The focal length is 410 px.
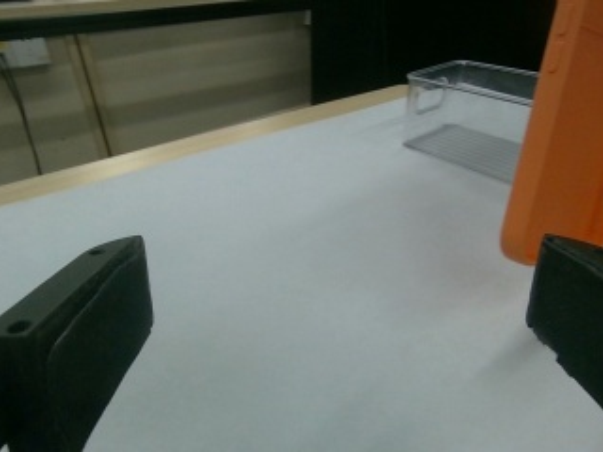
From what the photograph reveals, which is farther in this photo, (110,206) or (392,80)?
(392,80)

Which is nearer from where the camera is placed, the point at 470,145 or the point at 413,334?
the point at 413,334

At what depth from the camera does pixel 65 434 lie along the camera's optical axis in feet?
0.203

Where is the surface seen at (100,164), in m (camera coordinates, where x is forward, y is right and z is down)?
(0.461, -0.228, -0.070)

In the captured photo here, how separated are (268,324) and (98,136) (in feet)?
4.651

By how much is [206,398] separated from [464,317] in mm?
147

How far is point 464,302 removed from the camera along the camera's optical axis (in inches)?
9.58

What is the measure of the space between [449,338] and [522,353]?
0.037m

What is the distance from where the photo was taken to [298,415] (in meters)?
0.185

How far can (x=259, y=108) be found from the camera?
1.800 metres

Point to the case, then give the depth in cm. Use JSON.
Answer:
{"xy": [585, 121], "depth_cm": 19.9}

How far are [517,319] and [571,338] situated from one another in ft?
0.550

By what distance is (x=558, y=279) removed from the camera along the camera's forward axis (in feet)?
0.279

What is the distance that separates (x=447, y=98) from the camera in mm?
382

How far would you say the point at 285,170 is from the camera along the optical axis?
393mm

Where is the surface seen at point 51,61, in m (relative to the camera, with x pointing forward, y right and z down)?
(1.227, -0.761, -0.503)

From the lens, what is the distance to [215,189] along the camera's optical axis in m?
0.364

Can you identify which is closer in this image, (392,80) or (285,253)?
(285,253)

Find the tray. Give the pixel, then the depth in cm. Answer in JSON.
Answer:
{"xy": [500, 113], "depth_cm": 35.6}
